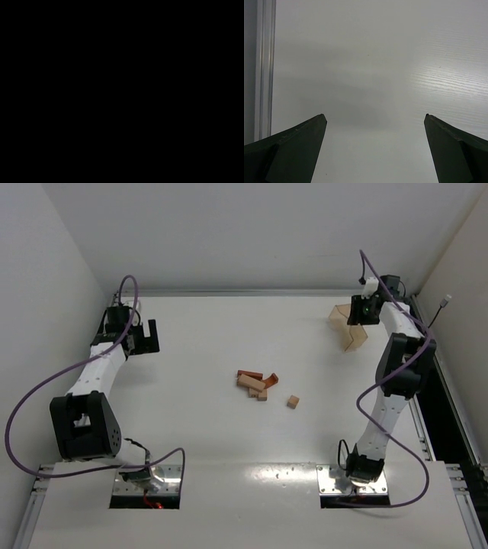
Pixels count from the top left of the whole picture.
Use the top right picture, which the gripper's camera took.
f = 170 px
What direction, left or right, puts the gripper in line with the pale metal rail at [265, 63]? left
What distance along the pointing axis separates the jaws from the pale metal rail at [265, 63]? 14.9 cm
